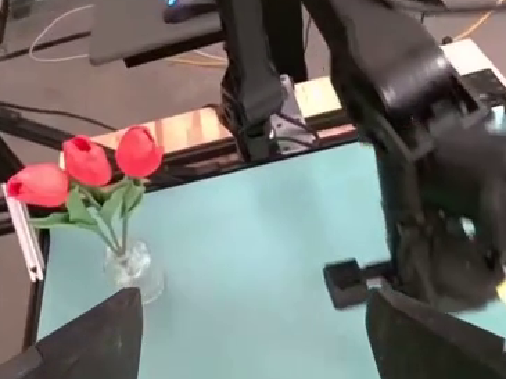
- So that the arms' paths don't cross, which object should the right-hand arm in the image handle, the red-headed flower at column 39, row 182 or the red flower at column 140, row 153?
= the red flower
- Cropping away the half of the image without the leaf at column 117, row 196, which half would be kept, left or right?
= left
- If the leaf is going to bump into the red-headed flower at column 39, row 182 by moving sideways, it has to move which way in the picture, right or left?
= left
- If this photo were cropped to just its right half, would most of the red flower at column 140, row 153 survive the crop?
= no
